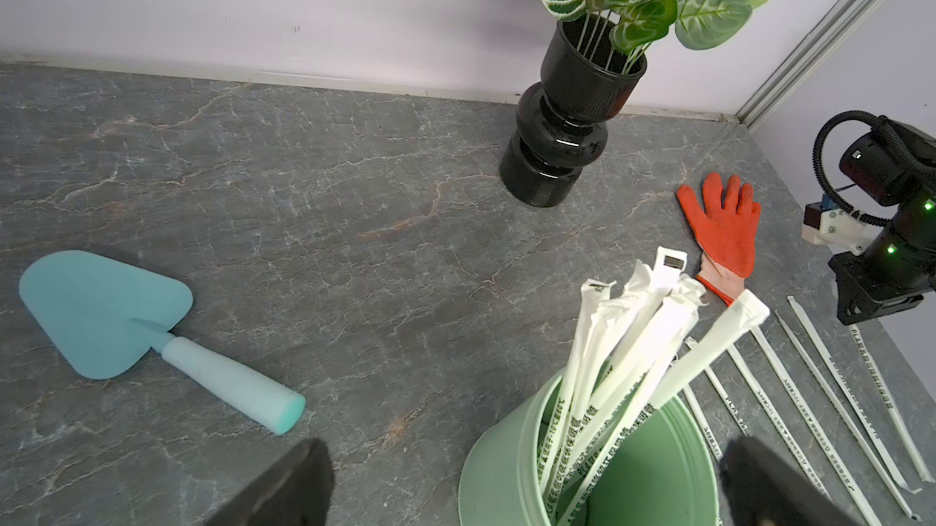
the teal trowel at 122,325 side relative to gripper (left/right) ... left
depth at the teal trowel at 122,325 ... 29 cm
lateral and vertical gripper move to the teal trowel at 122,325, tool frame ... 28 cm left / 10 cm down
